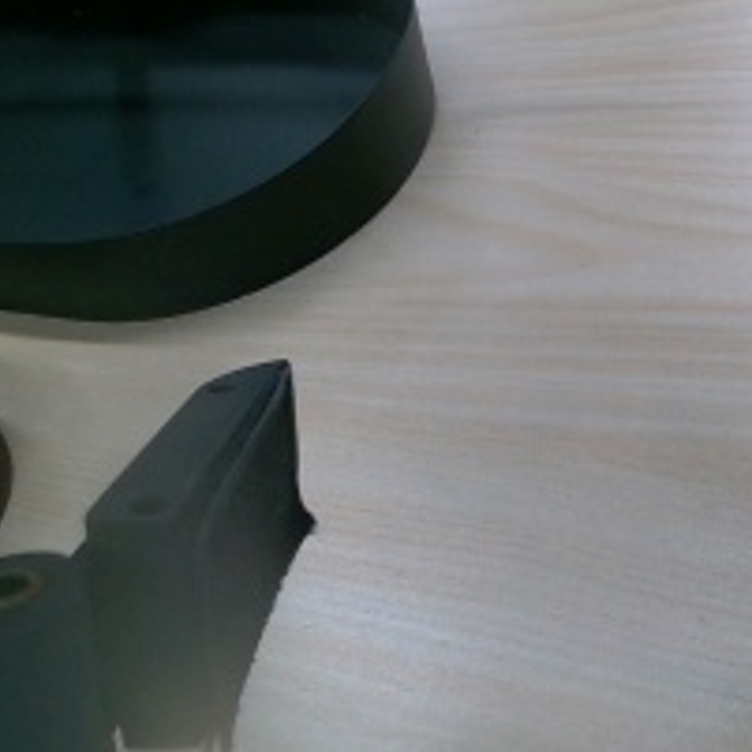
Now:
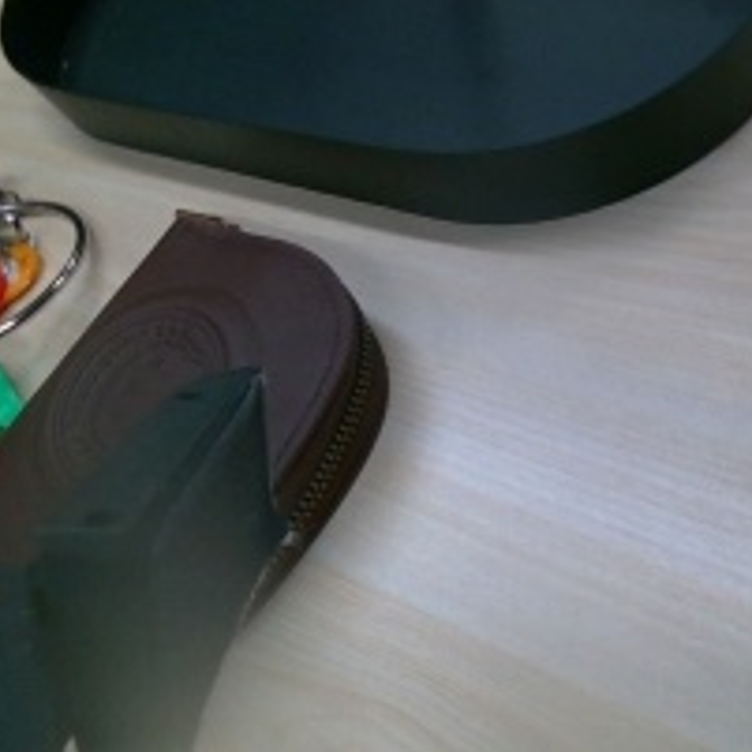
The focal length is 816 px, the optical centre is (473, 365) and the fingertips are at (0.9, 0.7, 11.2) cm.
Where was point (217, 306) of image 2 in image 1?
out of view
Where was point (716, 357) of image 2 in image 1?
[336, 417]
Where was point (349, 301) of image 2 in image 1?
out of view
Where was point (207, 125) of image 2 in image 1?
out of view
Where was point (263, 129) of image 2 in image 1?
out of view
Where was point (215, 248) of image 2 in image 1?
out of view
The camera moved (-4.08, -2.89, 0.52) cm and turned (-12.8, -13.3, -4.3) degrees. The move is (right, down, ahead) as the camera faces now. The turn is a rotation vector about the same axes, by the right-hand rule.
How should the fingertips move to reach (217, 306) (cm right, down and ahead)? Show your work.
Match in image 1: out of view, so can't triangulate
Depth by eye: about 20.3 cm
Right of the camera = (x - centre x) * depth / focal length = (217 - 473) * 20.3 / 816 = -6.4 cm
Down from the camera = (y - centre y) * depth / focal length = (306 - 365) * 20.3 / 816 = -1.5 cm
Offset = (right, down, depth) - fingertips = (-6.4, -1.5, 20.3) - (0.9, 0.7, 11.2) = (-7.3, -2.2, 9.1) cm
Between the fingers? no
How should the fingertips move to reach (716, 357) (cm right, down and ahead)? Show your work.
Match in image 1: (336, 417)
Lens distortion: small
Corrected for the turn = (336, 417) rotated by (12.8, 13.3, 4.3) degrees = (530, 230)
Shift in x = 530 - 716 = -186 px
Pixels from centre = 530 - 473 = 57 px
Depth = (focal length * move right - pixels from centre * move ahead) / shift = (816 * (-4.08) - 57 * 0.52) / (-186) = (-3329.28 - 29.64) / (-186) = -3358.92 / (-186) = 18.1 cm
Right of the camera = (x - centre x) * depth / focal length = (716 - 473) * 18.1 / 816 = 5.4 cm
Down from the camera = (y - centre y) * depth / focal length = (357 - 365) * 18.1 / 816 = -0.2 cm
Offset = (right, down, depth) - fingertips = (5.4, -0.2, 18.1) - (0.9, 0.7, 11.2) = (4.5, -0.9, 6.9) cm
Between the fingers? no
